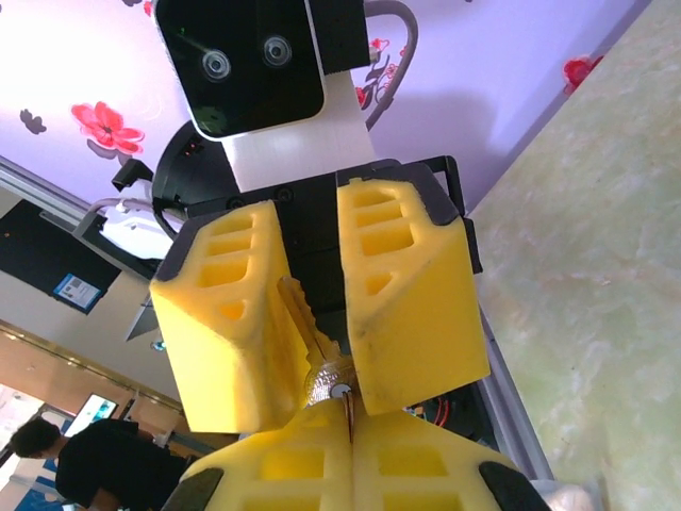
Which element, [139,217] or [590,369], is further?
[139,217]

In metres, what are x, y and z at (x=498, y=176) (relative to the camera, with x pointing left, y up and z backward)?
(-0.255, 0.132, -0.679)

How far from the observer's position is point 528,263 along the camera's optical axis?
445mm

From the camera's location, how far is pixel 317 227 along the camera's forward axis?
138 millimetres

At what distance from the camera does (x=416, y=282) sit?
0.225 feet

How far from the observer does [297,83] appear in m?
0.128

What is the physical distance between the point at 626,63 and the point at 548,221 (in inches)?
8.49

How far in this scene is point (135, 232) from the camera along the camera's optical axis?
1.177ft

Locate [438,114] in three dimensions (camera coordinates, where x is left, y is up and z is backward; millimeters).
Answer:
(-148, 220, -641)

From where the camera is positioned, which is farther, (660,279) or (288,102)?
(660,279)

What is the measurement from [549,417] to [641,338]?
90mm

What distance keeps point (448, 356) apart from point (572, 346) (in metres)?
0.318

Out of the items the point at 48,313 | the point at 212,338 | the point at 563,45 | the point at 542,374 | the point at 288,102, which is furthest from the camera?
the point at 48,313

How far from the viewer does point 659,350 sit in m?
0.273

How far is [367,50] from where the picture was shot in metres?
0.126

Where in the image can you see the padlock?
(301,317)

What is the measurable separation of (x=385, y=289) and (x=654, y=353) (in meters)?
0.295

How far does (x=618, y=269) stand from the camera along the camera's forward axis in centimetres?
33.5

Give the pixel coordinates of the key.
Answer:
[329,374]
